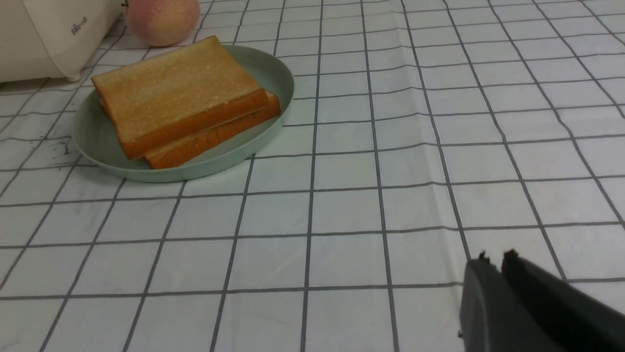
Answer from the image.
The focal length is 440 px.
Q1. What distance is the surface at [457, 252] from the camera at? In meters, please.
A1. Maybe 0.258 meters.

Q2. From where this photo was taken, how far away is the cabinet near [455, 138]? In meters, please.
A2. There isn't a cabinet in this view.

Q3. What distance is the toasted bread near [176, 93] from the camera at? In meters, please.
A3. The camera is 0.349 meters from the toasted bread near [176, 93].

Q4. When you look at this picture and think about how far things are from the camera, which would you say is nearer, the can near [309, 216] or the surface at [269, 272]?
A4. The camera can't see the can from here.

Q5. The surface at [384, 86] is how far from the camera? In meters, please.
A5. Around 0.390 meters.

